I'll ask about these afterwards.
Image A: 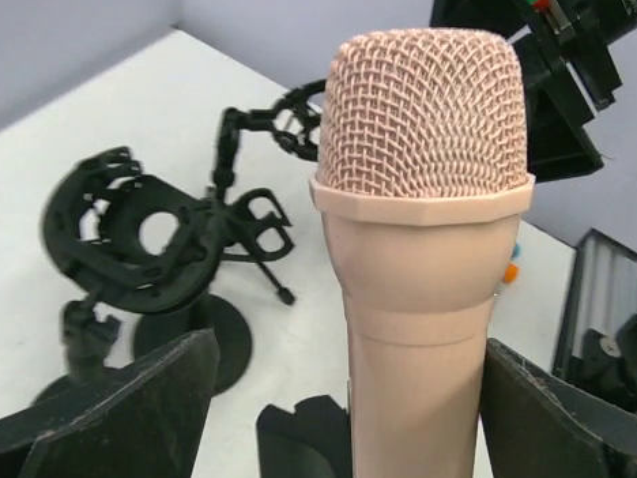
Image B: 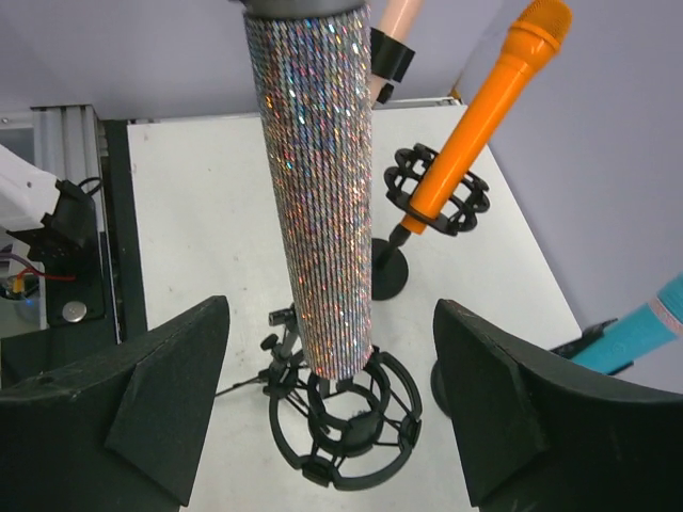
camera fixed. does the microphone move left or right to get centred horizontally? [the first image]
left
